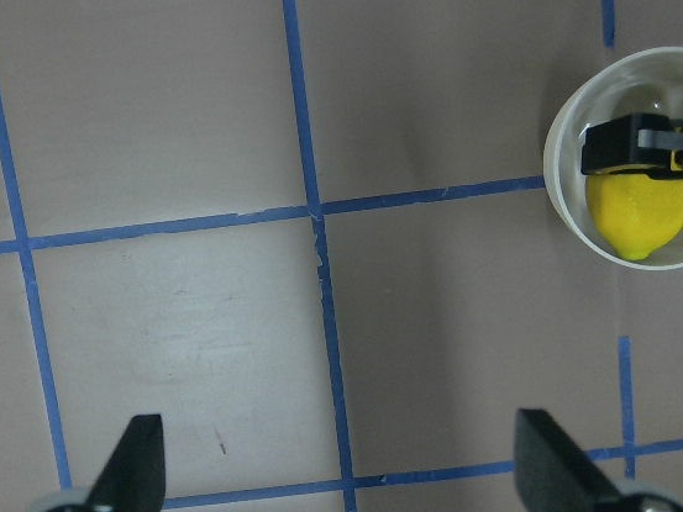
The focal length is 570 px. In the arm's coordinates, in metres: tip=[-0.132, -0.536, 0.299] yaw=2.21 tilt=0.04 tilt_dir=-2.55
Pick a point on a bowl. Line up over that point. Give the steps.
Bowl: at (640, 83)
Going straight down, the gripper lands at: (309, 260)
Offset right in the picture ≈ 0.257 m
Offset up in the picture ≈ 0.133 m
Picture right, in the arm's axes = (cos(yaw), sin(yaw)) = (cos(2.21), sin(2.21)) = (-0.597, 0.803)
Picture up, in the arm's axes = (-sin(yaw), cos(yaw)) = (-0.803, -0.597)
Move = offset right × picture right + offset up × picture up = 0.257 × (-0.597, 0.803) + 0.133 × (-0.803, -0.597) = (-0.260, 0.127) m
Goal = tip + move = (-0.132, -0.536) + (-0.260, 0.127) = (-0.392, -0.409) m
Distance to move = √((-0.260)² + 0.127²) = 0.289 m
Lined up already (within 0.02 m)? 0.289 ≥ 0.02, so no
